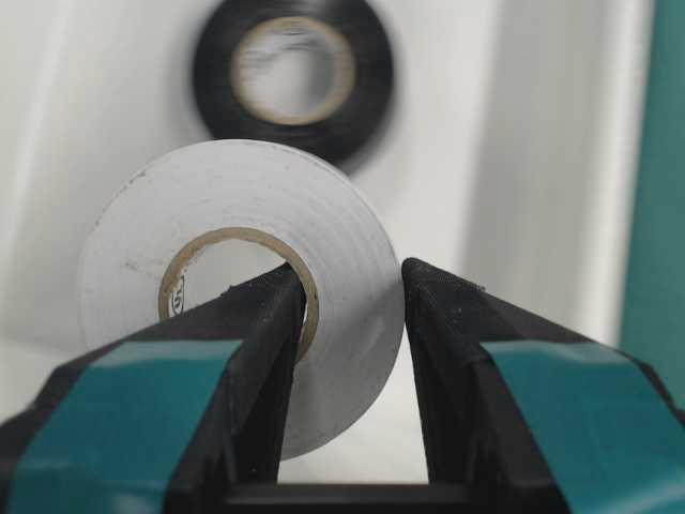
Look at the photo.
how far away is point (458,59) from the camera in this shot
1. 17 centimetres 2. 8 centimetres 3. 12 centimetres 4. 24 centimetres
4
How far does the camera sit from point (248,115)?
1. 12 centimetres 2. 22 centimetres
2
Could you estimate how far point (592,374) is from the camera?
1. 8 centimetres 2. 11 centimetres
1
What depth does the camera see point (566,107) at?
1. 6 centimetres 2. 11 centimetres 3. 37 centimetres 4. 20 centimetres
4
How far does point (291,38) lie from the point of view of this shot?
1. 37 centimetres 2. 58 centimetres 3. 15 centimetres 4. 24 centimetres
4
farther from camera: point (633,162) or point (602,164)?
1. point (602,164) 2. point (633,162)
2
How long would a straight line from point (248,115) to point (633,162) be?
1. 13 centimetres 2. 26 centimetres 3. 18 centimetres 4. 9 centimetres
1
